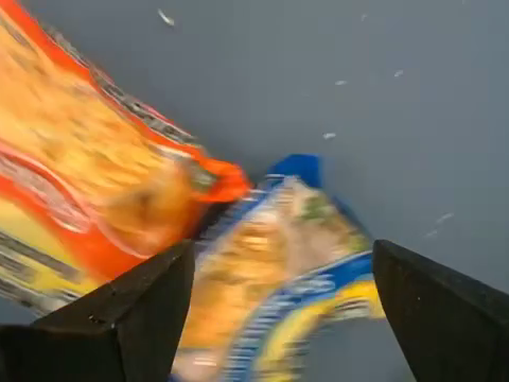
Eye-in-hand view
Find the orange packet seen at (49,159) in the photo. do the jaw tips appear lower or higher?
The jaw tips are lower in the photo.
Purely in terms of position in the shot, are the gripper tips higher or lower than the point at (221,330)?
In the shot, the gripper tips appear higher than the point at (221,330).
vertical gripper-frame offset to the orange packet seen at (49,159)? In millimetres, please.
Measured in the wrist cam image, the orange packet seen at (49,159)'s vertical distance from the end effector's aim line is 25 mm up.
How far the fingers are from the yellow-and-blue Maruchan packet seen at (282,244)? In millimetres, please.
The yellow-and-blue Maruchan packet seen at (282,244) is located 37 mm from the end effector's fingertips.
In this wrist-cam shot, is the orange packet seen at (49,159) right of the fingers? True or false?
false
